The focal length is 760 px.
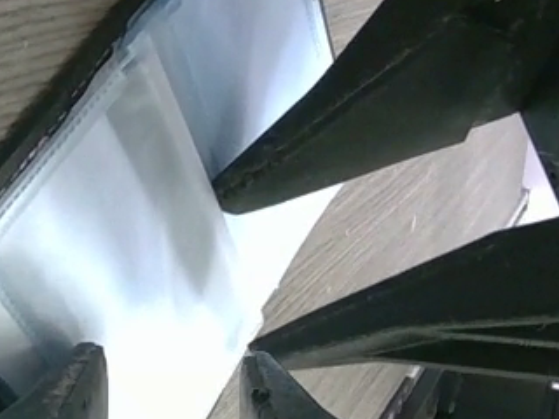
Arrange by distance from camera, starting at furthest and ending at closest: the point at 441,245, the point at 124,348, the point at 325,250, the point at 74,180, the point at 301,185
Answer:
the point at 441,245 > the point at 325,250 > the point at 301,185 > the point at 124,348 > the point at 74,180

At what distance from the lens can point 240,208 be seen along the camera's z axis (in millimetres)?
185

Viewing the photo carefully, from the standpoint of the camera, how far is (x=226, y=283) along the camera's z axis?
19.0cm

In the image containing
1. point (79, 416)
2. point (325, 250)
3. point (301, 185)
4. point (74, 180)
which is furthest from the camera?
point (325, 250)

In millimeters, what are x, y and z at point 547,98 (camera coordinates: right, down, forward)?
(58, -24, 178)

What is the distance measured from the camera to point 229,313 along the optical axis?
7.67 inches

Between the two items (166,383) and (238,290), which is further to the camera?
(238,290)

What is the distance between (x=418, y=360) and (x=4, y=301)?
0.094 metres

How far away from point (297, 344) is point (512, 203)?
56.9 centimetres

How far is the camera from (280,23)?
0.645 feet

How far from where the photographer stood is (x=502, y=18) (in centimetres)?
14.6

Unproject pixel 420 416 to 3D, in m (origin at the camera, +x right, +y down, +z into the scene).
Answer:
(0.080, 0.119, 0.438)

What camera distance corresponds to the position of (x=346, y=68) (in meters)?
0.156

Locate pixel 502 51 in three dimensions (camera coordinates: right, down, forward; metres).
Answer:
(0.043, -0.030, 0.157)

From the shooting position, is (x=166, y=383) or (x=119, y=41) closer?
(x=119, y=41)

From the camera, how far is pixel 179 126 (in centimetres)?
16.3

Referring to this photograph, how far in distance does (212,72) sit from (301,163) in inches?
1.12

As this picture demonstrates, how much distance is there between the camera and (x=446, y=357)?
172 millimetres

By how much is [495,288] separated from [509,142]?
1.673 ft

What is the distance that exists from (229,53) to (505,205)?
0.512m

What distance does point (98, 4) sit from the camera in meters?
0.144

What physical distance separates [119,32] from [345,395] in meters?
0.227

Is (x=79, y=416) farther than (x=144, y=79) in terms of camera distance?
No
